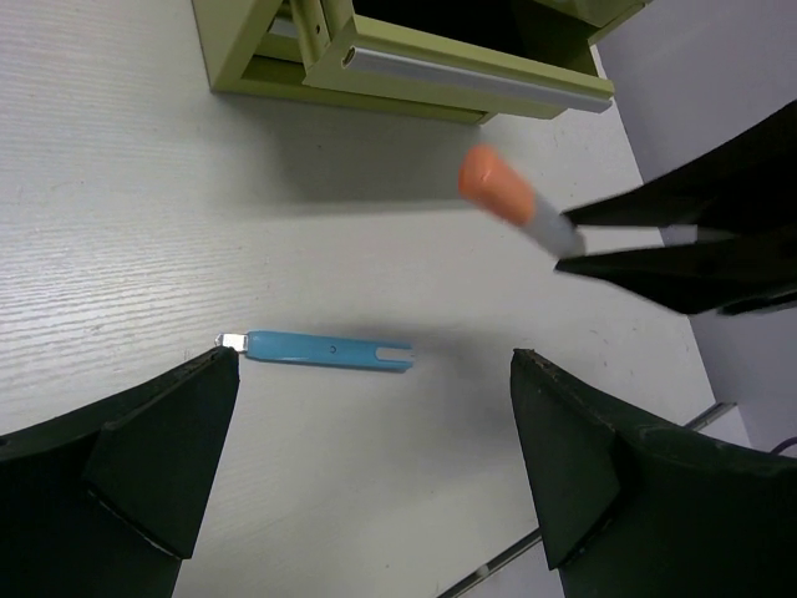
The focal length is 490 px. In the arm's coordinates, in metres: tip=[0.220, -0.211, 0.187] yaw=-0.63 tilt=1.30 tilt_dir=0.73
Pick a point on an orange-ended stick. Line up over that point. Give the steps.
Orange-ended stick: at (491, 183)
Spot straight below the gripper: (202, 412)
Gap right in the picture ≈ 0.059 m
Gap up in the picture ≈ 0.084 m
Picture right, in the arm's axes = (cos(yaw), sin(yaw)) = (cos(-0.63), sin(-0.63)) = (0.808, -0.589)
Picture up, in the arm's axes = (-sin(yaw), cos(yaw)) = (0.589, 0.808)
Move = gap right × picture right + gap up × picture up = 0.059 × (0.808, -0.589) + 0.084 × (0.589, 0.808) = (0.097, 0.033) m
Goal = tip + move = (0.220, -0.211) + (0.097, 0.033) = (0.317, -0.178) m
Distance to move = √(0.097² + 0.033²) = 0.102 m
Lined up already (within 0.02 m)? 0.102 ≥ 0.02, so no
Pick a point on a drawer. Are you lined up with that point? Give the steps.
Drawer: at (532, 49)
Spot straight below the gripper: (202, 412)
Gap right in the picture ≈ 0.203 m
Gap up in the picture ≈ 0.309 m
Picture right, in the arm's axes = (cos(yaw), sin(yaw)) = (cos(-0.63), sin(-0.63)) = (0.808, -0.589)
Picture up, in the arm's axes = (-sin(yaw), cos(yaw)) = (0.589, 0.808)
Move = gap right × picture right + gap up × picture up = 0.203 × (0.808, -0.589) + 0.309 × (0.589, 0.808) = (0.346, 0.130) m
Goal = tip + move = (0.220, -0.211) + (0.346, 0.130) = (0.566, -0.081) m
Distance to move = √(0.346² + 0.130²) = 0.370 m
Lined up (within 0.02 m)? 0.370 ≥ 0.02, so no
